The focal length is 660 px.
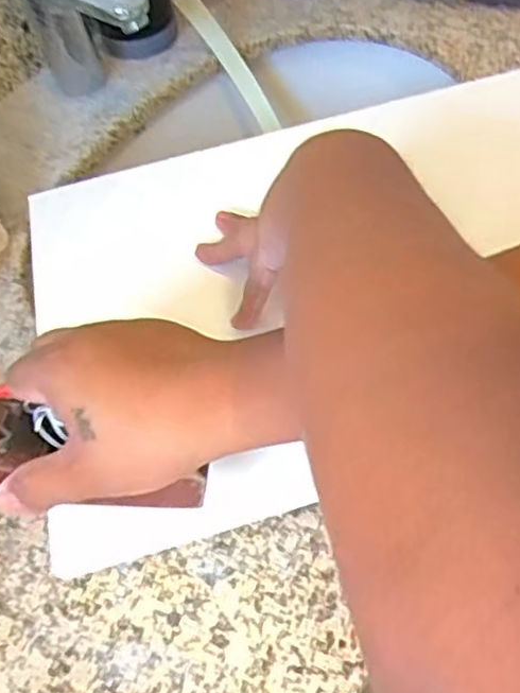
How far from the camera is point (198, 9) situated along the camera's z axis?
636 millimetres

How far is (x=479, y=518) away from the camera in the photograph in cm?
11.3

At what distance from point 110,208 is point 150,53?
26.8 centimetres

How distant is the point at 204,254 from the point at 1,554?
0.23 m

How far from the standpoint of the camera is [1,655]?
379 mm

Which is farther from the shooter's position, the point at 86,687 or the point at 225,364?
the point at 86,687

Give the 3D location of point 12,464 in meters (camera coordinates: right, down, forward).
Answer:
(-0.122, 0.058, 0.334)

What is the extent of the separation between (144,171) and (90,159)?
0.361 ft

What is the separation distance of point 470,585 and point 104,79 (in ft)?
2.17

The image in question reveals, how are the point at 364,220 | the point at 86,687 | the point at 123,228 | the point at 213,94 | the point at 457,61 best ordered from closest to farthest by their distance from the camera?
the point at 364,220 < the point at 86,687 < the point at 123,228 < the point at 457,61 < the point at 213,94

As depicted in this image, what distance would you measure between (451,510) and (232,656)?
0.28 metres

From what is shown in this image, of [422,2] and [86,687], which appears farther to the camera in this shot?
[422,2]

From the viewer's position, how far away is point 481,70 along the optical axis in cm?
61.9

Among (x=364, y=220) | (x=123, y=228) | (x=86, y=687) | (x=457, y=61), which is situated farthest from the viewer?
(x=457, y=61)

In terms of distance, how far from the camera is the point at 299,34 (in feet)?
2.31

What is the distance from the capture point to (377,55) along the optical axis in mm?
696

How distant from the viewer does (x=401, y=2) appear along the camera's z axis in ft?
2.24

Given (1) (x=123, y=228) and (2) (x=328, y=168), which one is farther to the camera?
(1) (x=123, y=228)

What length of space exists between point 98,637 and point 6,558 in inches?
3.07

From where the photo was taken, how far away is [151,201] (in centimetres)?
54.1

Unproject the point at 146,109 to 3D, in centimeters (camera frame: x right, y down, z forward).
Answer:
(-11.5, -24.1, 66.6)

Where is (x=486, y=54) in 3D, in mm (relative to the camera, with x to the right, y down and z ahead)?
(224, -288, 627)

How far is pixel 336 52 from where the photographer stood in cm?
71.5
